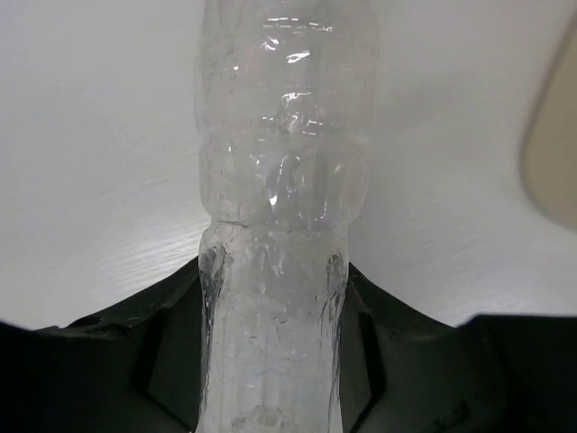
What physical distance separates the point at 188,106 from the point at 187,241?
0.088 metres

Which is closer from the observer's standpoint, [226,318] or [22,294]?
[226,318]

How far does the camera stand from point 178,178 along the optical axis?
23.2 cm

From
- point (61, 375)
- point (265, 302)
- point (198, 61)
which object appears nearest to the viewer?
point (61, 375)

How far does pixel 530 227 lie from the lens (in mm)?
235

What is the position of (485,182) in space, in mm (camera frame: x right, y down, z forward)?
(131, -25, 233)

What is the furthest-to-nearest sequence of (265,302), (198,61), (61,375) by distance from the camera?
(198,61)
(265,302)
(61,375)

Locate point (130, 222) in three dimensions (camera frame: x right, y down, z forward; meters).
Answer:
(-0.105, 0.002, 0.234)

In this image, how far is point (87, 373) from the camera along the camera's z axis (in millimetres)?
53

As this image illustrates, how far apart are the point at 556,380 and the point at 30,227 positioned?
0.284m

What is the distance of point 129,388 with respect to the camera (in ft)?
0.214

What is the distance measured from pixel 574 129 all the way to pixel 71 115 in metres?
0.324

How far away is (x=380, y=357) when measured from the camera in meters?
0.062

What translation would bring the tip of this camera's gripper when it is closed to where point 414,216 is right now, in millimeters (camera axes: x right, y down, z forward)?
(89, -19, 85)

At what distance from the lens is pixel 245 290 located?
13.1 centimetres

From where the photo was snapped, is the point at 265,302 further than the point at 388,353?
Yes

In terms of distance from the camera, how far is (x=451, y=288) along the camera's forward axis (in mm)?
238

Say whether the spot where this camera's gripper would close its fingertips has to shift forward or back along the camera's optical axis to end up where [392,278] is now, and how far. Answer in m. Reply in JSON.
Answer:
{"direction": "forward", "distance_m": 0.088}

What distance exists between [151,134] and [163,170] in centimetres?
2.4

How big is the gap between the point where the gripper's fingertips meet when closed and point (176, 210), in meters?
0.111

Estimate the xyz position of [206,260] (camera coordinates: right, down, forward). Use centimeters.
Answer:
(-3.0, 1.5, 13.0)

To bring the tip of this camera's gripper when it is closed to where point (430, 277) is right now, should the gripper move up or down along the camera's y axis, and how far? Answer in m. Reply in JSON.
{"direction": "down", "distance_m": 0.022}

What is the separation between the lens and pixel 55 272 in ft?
0.778

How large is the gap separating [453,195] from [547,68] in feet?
0.334

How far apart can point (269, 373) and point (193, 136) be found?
158 millimetres

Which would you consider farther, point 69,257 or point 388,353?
point 69,257

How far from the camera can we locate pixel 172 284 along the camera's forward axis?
0.102 metres
